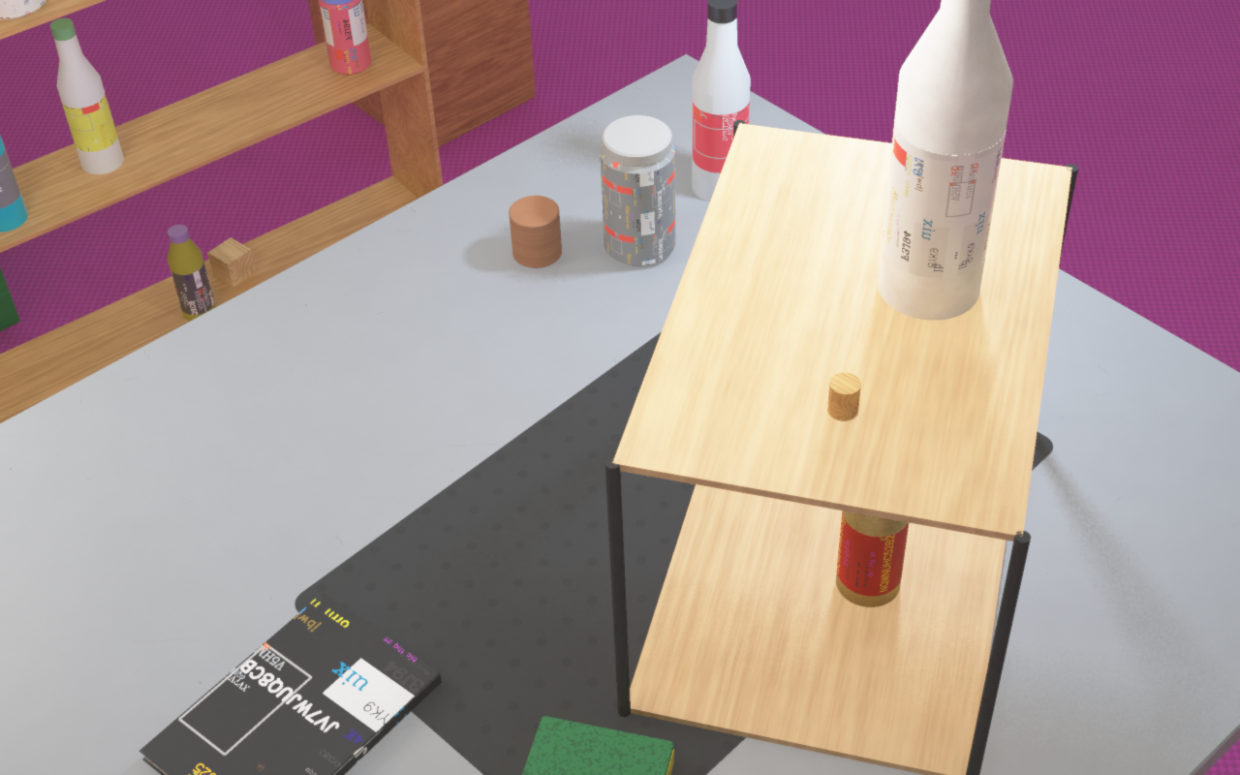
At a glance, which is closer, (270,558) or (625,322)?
(270,558)

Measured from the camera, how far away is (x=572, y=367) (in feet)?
5.39

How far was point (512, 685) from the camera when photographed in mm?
1374

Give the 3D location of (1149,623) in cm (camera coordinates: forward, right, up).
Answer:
(140.1, 44.0, -19.6)

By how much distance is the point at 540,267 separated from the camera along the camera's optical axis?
1750mm

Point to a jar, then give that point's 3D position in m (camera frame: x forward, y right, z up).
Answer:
(637, 190), at (1.672, 0.018, 0.196)

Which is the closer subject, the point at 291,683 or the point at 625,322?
the point at 291,683

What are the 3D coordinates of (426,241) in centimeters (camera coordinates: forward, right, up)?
(178.8, -20.5, 15.5)

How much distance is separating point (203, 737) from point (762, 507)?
514mm

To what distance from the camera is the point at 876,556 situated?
4.481 ft

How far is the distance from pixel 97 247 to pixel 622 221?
187.8 cm

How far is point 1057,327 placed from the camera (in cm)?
166.3

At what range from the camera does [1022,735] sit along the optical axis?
4.350ft

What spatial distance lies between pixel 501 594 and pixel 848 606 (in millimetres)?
295

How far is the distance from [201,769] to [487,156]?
2279 mm

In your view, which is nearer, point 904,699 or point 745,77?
point 904,699

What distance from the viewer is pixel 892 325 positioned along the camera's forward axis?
1.24 meters

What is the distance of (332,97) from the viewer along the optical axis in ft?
8.35
